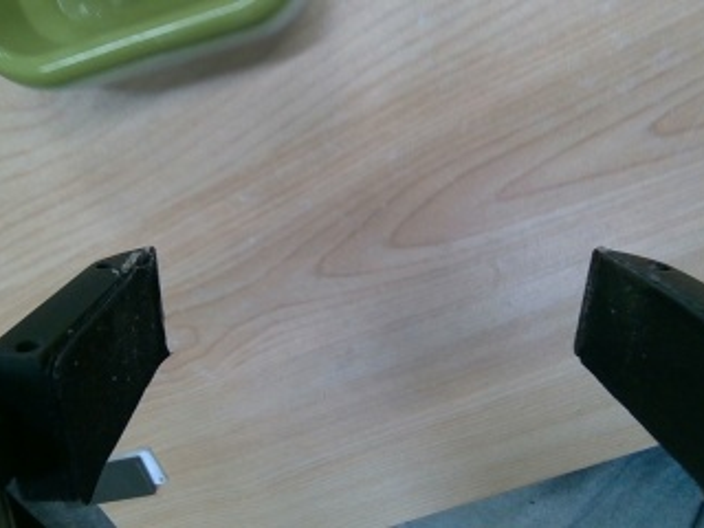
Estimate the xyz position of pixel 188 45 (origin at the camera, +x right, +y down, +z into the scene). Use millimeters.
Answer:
(-42, -56, 118)

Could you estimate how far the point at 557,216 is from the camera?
0.17 m

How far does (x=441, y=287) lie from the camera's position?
0.18 m

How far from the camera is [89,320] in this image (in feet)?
0.23

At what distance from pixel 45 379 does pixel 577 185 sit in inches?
6.28

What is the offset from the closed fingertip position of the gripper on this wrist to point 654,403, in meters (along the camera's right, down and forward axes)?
(0.048, 0.022, -0.029)

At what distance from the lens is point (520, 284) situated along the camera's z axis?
0.18 m

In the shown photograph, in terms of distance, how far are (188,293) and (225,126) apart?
6.4 cm

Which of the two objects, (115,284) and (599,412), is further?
(599,412)

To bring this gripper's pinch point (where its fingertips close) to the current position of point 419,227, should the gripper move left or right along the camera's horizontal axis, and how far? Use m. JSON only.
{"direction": "right", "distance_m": 0.020}

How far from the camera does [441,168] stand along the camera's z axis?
161 mm

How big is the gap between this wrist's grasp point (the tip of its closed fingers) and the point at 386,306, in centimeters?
6.9

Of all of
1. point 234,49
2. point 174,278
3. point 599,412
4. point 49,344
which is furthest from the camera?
point 599,412

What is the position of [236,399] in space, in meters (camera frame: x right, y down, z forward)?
(-0.048, 0.056, 0.193)

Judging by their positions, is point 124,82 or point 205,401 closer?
point 124,82

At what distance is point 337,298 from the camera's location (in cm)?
17.8

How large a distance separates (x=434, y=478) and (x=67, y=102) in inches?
8.01

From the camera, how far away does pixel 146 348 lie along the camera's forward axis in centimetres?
8.9

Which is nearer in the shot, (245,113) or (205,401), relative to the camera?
(245,113)

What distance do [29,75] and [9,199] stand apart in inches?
2.64

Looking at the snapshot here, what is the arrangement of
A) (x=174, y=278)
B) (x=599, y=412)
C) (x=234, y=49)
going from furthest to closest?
(x=599, y=412)
(x=174, y=278)
(x=234, y=49)

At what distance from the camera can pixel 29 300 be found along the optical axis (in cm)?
17.7

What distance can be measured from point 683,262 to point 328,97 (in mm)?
135

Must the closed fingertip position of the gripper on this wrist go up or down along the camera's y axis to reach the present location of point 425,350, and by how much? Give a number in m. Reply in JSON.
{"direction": "down", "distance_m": 0.031}

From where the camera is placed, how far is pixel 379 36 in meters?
0.15

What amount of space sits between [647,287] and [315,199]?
0.10 m

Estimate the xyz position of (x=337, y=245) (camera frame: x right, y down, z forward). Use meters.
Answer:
(-0.005, -0.007, 0.170)
